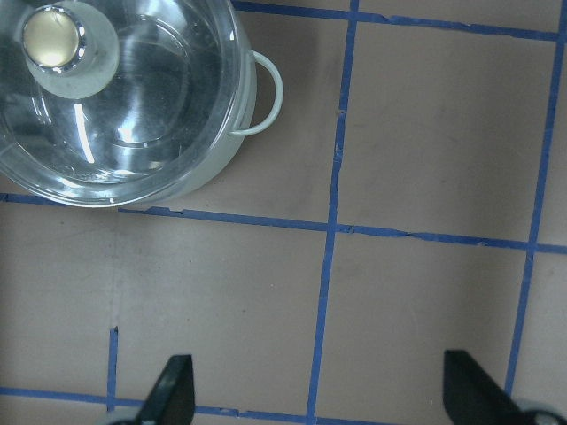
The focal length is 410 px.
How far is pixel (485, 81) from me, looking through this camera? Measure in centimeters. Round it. approx. 46 cm
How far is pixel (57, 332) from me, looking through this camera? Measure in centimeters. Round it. approx. 49 cm
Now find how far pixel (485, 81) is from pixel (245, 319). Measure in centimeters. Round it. approx. 39 cm
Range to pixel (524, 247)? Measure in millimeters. approx. 479 mm
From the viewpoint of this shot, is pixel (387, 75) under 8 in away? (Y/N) N
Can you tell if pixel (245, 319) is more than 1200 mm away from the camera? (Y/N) N
